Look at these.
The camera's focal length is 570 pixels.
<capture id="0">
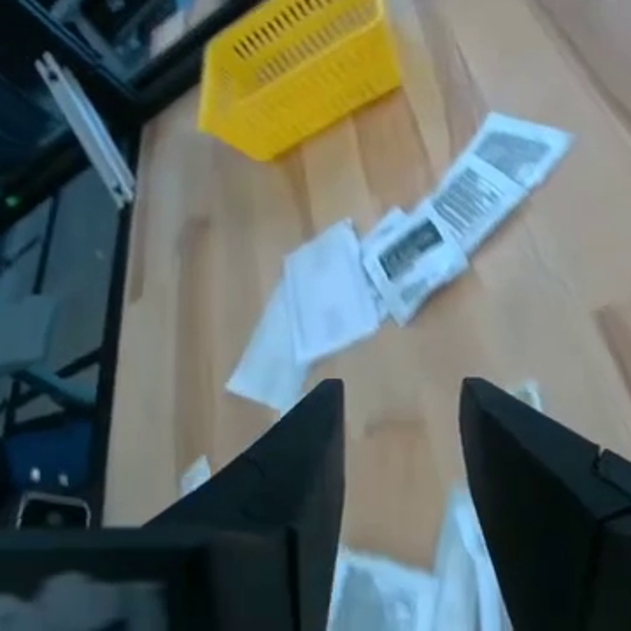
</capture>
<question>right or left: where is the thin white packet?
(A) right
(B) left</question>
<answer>A</answer>
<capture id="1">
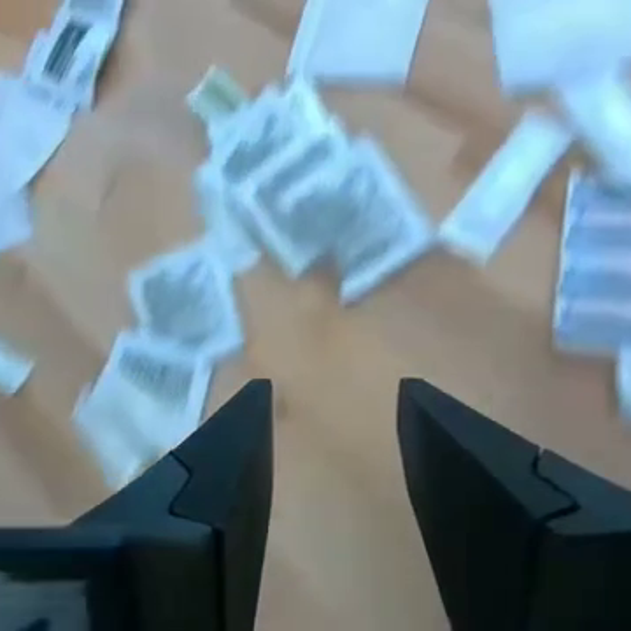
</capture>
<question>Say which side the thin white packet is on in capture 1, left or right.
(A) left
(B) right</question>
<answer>B</answer>
